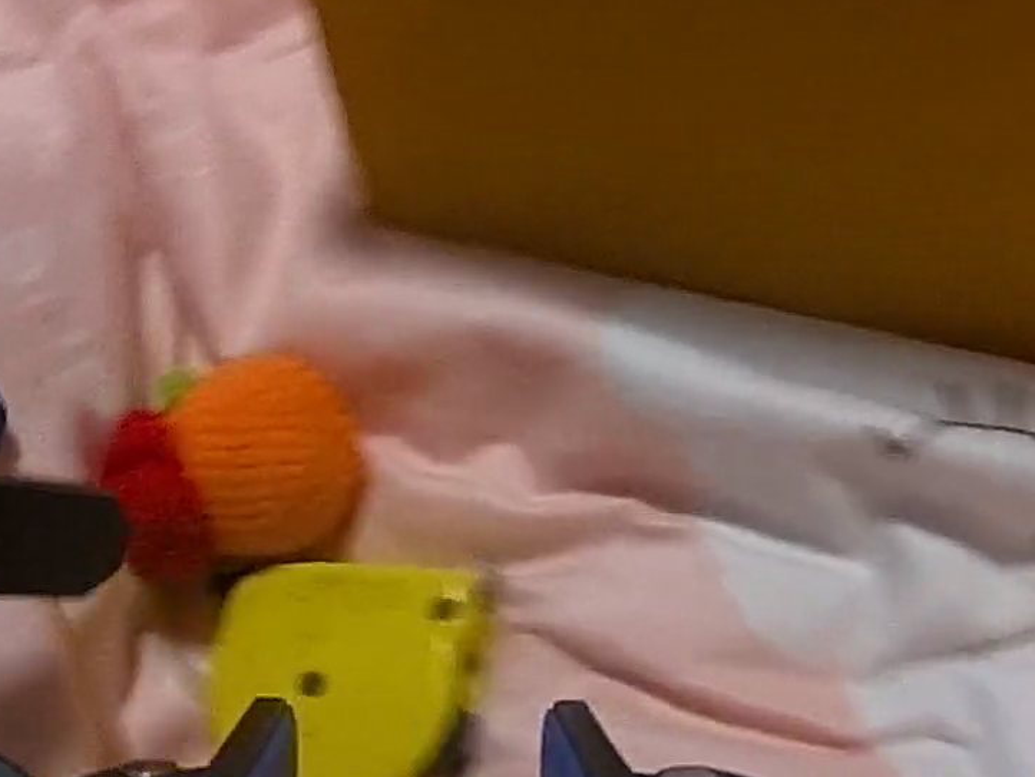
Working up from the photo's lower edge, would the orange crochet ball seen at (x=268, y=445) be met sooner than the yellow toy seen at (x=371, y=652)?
no
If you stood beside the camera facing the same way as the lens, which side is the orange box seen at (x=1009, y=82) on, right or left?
right
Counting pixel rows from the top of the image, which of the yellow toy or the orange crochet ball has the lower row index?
the orange crochet ball
